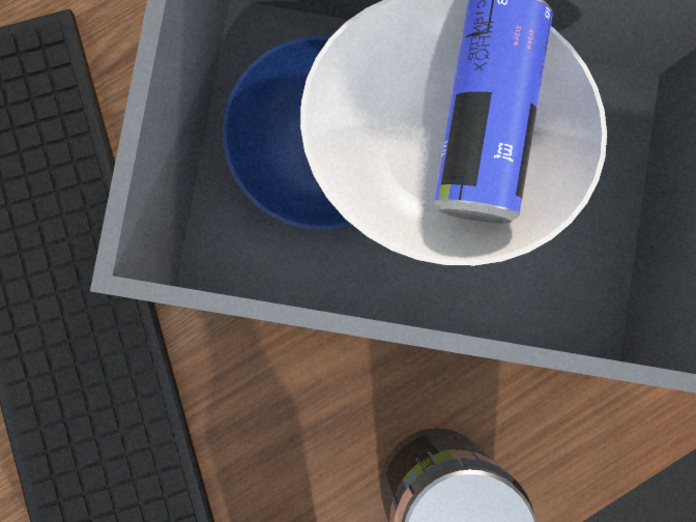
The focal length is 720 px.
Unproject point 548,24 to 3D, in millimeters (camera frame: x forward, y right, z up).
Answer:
(433, 121, 142)

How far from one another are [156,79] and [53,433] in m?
0.288

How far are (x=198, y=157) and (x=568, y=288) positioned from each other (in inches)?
12.34

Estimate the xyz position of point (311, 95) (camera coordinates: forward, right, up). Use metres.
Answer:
(0.445, -0.023, 0.102)

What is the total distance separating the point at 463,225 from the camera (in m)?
0.465

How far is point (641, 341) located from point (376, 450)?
21.9 centimetres

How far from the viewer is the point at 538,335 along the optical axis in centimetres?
57.5

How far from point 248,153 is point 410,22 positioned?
162mm

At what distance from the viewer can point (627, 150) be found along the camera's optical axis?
1.930 ft

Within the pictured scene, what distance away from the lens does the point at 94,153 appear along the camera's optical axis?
56.3cm

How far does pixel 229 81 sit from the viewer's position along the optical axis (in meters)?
0.584

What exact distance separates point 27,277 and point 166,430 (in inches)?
6.29

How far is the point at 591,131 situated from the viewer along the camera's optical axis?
45.0 centimetres

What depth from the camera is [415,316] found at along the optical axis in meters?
0.574

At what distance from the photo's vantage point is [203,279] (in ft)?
1.877

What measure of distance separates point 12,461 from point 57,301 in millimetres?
130

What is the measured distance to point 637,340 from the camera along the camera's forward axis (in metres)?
0.550

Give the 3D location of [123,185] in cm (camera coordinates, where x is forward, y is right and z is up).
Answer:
(40.8, -12.7, 4.2)
